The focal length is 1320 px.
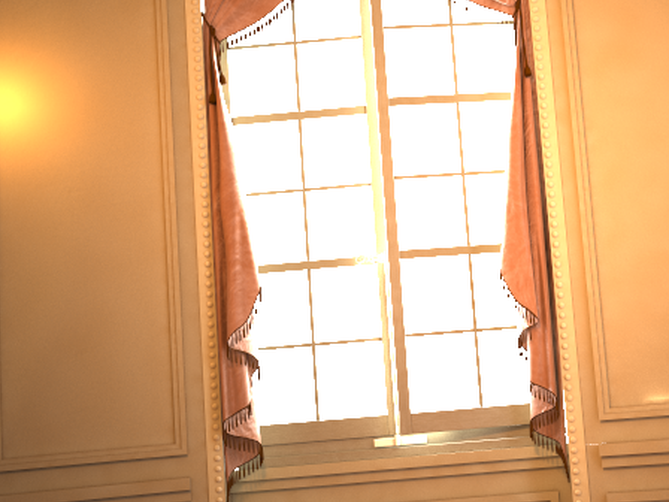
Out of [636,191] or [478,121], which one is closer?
[636,191]

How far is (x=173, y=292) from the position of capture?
519cm

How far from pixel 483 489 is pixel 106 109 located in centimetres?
209

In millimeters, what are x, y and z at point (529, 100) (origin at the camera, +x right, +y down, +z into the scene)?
(755, -583, 5083)

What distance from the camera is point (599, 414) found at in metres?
4.88

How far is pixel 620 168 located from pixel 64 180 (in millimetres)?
2116

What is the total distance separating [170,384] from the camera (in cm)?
517

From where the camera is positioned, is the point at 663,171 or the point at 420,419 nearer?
the point at 663,171

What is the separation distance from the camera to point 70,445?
5.09m

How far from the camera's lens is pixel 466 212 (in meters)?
5.30

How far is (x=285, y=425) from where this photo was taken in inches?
211

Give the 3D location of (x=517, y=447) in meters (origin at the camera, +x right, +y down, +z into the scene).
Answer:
(0.72, 0.77, 5.20)

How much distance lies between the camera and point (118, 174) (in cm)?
524

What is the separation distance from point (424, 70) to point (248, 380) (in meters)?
1.42

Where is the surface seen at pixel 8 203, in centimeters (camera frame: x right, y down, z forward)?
(-121, -18, 515)

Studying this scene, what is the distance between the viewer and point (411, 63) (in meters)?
5.37

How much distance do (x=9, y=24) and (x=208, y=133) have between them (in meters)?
0.85

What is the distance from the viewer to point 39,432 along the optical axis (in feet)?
16.6

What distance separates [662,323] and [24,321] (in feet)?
7.76

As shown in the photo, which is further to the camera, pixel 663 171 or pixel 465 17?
pixel 465 17

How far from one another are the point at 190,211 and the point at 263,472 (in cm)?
107
